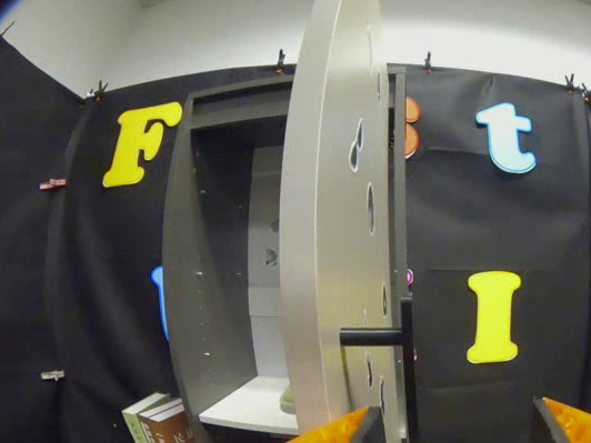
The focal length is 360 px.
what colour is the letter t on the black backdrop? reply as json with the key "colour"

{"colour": "light blue"}

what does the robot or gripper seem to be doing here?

it seems to be opening or closing a cabinet door.

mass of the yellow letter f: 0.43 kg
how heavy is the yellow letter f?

0.43 kg

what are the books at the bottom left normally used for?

they're normally used for reading.

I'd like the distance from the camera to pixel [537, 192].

It's about 46.2 inches away.

